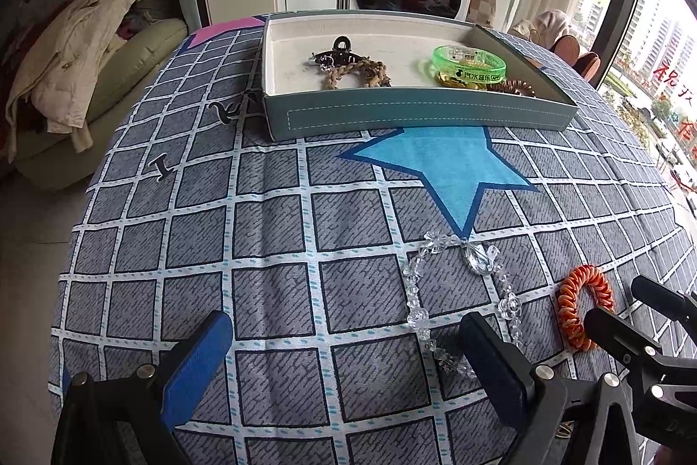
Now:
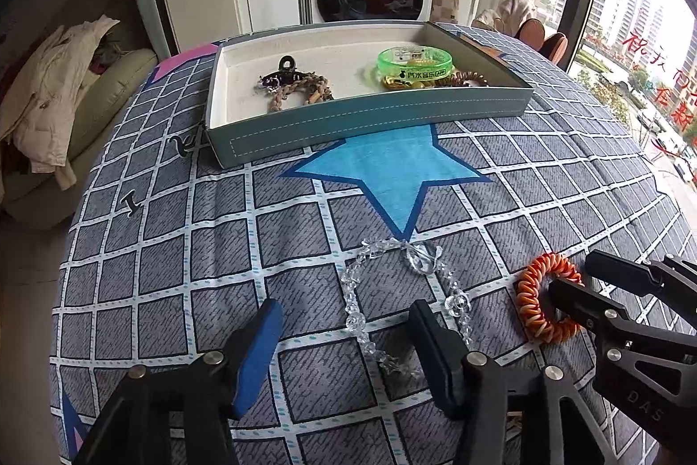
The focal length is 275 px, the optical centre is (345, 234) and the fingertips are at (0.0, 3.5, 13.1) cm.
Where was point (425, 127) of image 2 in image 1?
[478, 129]
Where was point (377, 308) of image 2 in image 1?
[438, 304]
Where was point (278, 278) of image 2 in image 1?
[335, 265]
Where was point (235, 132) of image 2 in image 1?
[293, 104]
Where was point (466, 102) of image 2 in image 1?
[516, 110]
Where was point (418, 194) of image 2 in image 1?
[475, 194]
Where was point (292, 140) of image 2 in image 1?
[351, 122]
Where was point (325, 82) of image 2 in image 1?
[383, 68]
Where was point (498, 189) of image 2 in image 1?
[545, 200]
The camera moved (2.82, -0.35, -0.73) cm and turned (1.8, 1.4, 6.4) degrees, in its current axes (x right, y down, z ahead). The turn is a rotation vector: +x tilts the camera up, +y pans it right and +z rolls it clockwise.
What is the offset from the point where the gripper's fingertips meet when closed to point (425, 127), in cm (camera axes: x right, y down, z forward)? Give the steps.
Match in image 1: (478, 129)
Lens distortion: too large to triangulate
Depth ≈ 20.1 cm
Right of the camera ≈ 6.4 cm
Down from the camera ≈ -8.5 cm
Offset = (right, down, depth) - fingertips = (6.4, -8.5, 20.1) - (0.0, 3.5, 13.1) = (6.4, -12.0, 7.0) cm
Between the fingers? no
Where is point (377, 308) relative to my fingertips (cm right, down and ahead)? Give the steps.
Match in image 1: (438, 304)
Lens distortion: small
Corrected for the turn = (438, 304) rotated by (-1.8, -1.4, -6.4) degrees = (439, 302)
Parallax in x = 439 - 377 = 62 px
Pixels from centre = 439 - 345 = 94 px
Depth = (focal length × move right - pixels from centre × move ahead) / parallax = (275 × 2.82 - 94 × (-0.73)) / 62 = (775.5 - (-68.62)) / 62 = 844.12 / 62 = 13.6 cm
Right of the camera ≈ 1.7 cm
Down from the camera ≈ 3.8 cm
Offset = (right, down, depth) - fingertips = (1.7, 3.8, 13.6) - (0.0, 3.5, 13.1) = (1.7, 0.3, 0.5) cm
Between the fingers? yes
